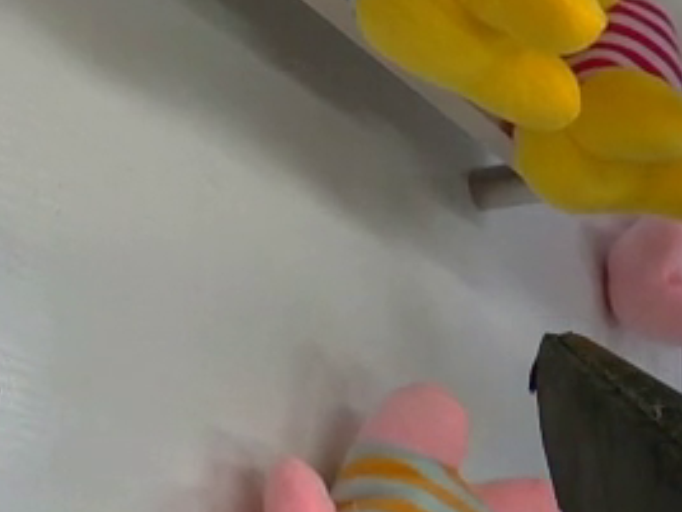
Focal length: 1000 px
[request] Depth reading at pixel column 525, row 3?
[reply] The estimated depth of pixel column 525, row 3 from the camera is 310 mm.
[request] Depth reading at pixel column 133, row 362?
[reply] The estimated depth of pixel column 133, row 362 from the camera is 338 mm.
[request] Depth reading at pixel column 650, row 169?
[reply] The estimated depth of pixel column 650, row 169 from the camera is 440 mm.
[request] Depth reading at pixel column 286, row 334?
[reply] The estimated depth of pixel column 286, row 334 from the camera is 408 mm.
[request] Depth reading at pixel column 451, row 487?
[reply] The estimated depth of pixel column 451, row 487 from the camera is 393 mm.
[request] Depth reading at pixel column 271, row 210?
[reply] The estimated depth of pixel column 271, row 210 from the camera is 409 mm.
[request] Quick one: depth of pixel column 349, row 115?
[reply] The z-distance from the camera to pixel column 349, row 115 is 467 mm.
